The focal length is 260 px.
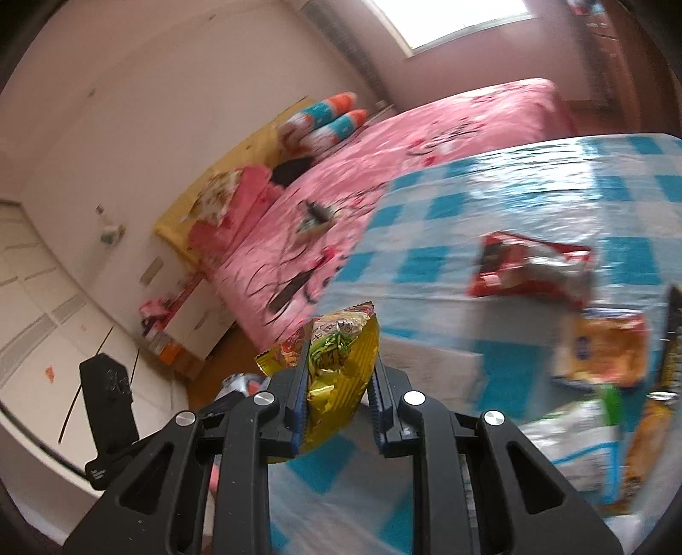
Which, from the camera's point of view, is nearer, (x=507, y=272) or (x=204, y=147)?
(x=507, y=272)

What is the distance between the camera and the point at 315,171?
1.660 meters

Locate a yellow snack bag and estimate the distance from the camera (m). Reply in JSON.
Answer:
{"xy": [337, 372], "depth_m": 0.097}

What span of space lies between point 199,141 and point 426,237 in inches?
89.19

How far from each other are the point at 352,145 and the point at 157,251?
5.601 ft

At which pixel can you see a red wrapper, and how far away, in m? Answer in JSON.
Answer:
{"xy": [529, 269], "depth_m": 0.158}

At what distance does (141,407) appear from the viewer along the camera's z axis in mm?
1047

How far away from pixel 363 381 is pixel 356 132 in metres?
2.224

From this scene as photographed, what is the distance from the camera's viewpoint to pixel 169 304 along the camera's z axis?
1800mm

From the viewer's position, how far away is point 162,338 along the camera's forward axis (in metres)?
1.562

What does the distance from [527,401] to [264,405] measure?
0.158m

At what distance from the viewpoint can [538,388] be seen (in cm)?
12.6

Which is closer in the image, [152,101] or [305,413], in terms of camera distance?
[305,413]

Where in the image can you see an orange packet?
[605,354]

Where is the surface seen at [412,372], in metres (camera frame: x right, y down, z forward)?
(0.045, 0.059, 0.160)

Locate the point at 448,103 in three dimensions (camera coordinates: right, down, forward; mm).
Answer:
(607, -1037, 1169)

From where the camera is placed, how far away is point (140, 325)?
169.7 cm

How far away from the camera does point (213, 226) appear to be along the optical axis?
148.7 cm

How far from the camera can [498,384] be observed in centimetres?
14.8

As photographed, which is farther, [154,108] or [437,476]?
[154,108]
